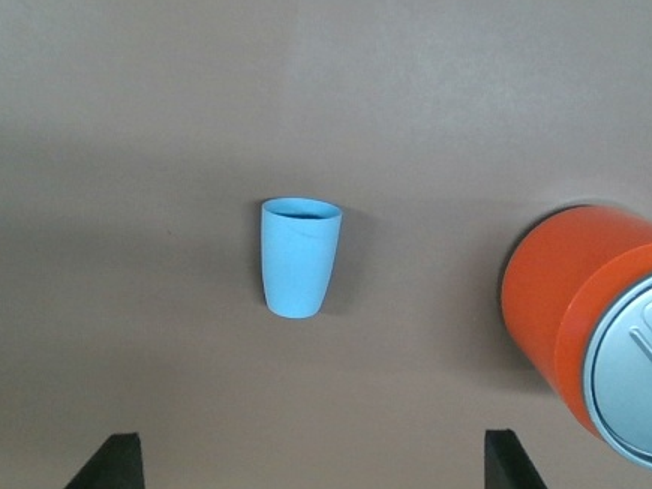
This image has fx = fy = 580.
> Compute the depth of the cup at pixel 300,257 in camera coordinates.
21.3 inches
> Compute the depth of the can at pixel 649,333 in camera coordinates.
15.8 inches
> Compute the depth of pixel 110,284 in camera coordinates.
24.7 inches
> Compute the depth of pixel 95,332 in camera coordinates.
25.2 inches
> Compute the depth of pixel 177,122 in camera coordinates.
23.1 inches
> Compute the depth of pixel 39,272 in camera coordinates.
24.7 inches
